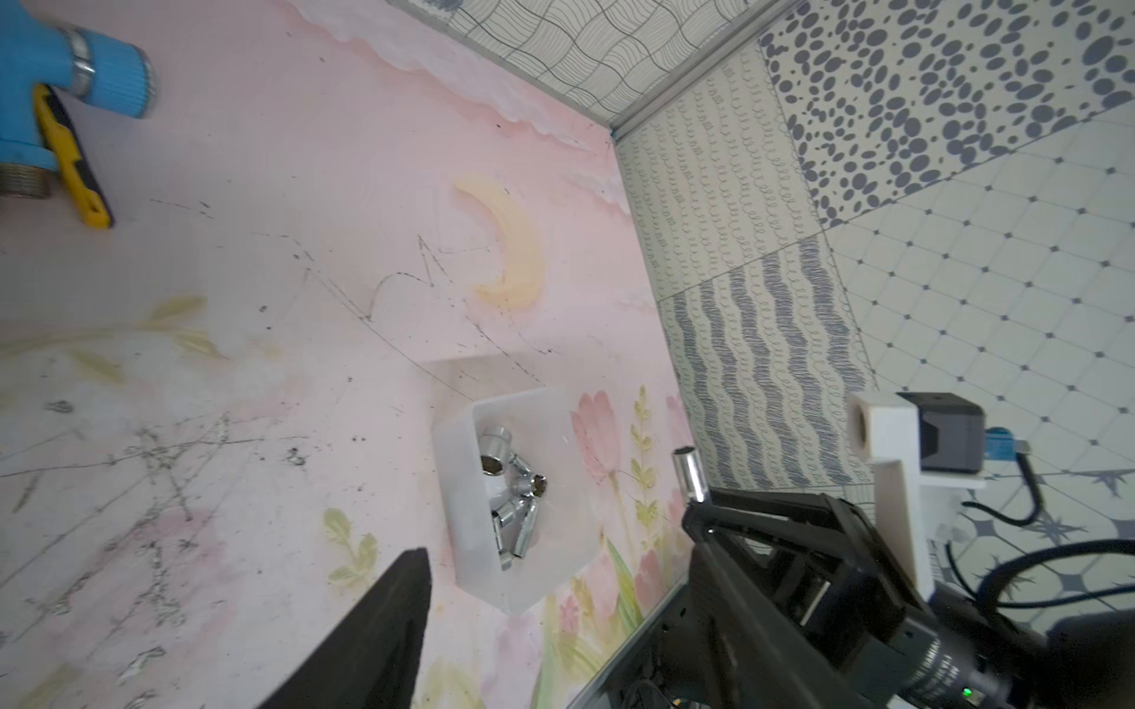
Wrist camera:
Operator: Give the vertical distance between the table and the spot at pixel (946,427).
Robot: about 32.2 cm
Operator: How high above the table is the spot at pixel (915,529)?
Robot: about 29.9 cm
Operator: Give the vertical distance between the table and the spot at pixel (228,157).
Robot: about 0.0 cm
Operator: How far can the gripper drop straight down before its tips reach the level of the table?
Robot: about 24.8 cm
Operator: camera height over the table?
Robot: about 32.4 cm
